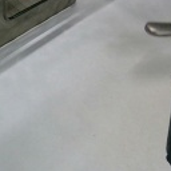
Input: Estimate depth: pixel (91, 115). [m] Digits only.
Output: 0.250
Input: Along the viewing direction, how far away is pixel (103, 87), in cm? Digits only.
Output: 27.2
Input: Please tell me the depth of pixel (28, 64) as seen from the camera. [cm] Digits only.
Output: 26.6
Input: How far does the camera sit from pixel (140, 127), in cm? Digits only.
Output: 25.6
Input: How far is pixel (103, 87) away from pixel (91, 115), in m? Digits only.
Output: 0.034
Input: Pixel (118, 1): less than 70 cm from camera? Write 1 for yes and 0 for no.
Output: 1
